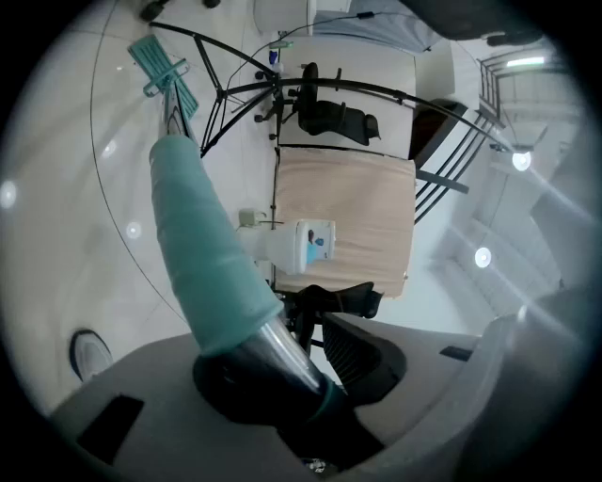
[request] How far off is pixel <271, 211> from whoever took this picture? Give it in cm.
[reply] I'd say 155.5 centimetres.
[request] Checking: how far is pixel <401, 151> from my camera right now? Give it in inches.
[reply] Approximately 58.5 inches.
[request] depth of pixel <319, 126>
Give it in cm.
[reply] The camera is 104.6 centimetres from pixel <319, 126>.
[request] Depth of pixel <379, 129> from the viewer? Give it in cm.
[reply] 137.0 centimetres or so.
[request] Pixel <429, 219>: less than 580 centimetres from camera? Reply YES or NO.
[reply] YES
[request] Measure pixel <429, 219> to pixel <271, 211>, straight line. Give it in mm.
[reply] Somewhere around 4258 millimetres.
